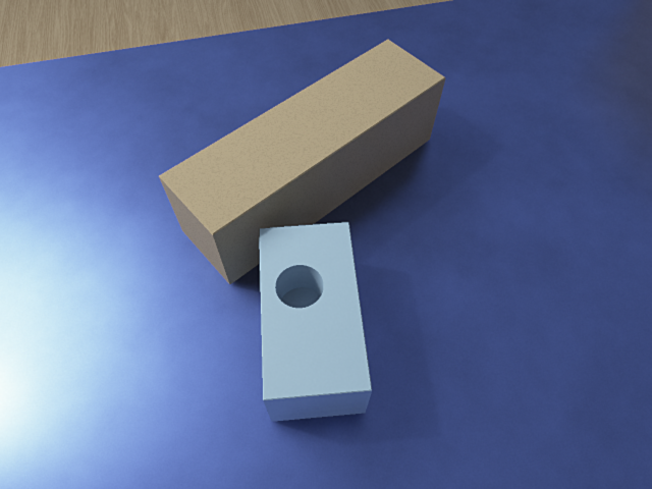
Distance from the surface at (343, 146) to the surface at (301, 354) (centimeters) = 14.9
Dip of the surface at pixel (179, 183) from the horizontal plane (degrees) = 0
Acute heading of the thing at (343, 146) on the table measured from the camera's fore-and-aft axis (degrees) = 48
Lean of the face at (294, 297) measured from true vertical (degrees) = 90
